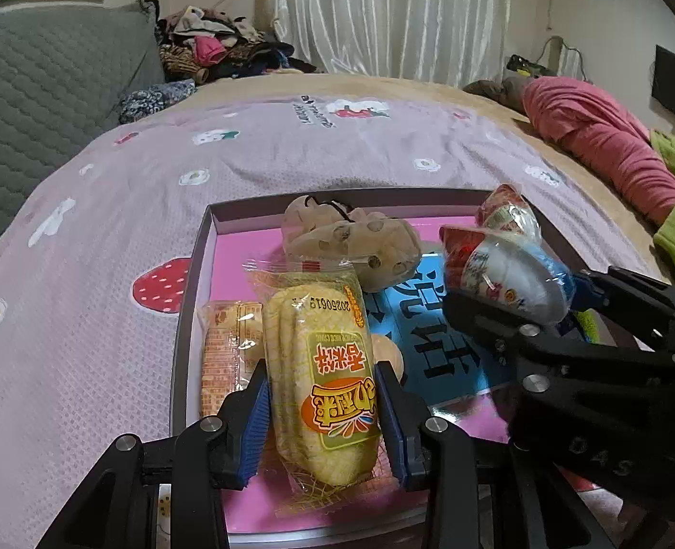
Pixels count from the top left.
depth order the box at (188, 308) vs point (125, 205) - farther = point (125, 205)
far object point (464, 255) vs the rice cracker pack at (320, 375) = point (464, 255)
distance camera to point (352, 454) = 9 centimetres
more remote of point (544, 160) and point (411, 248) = point (544, 160)
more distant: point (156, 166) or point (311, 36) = point (311, 36)
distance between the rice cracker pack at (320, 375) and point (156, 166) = 37 centimetres
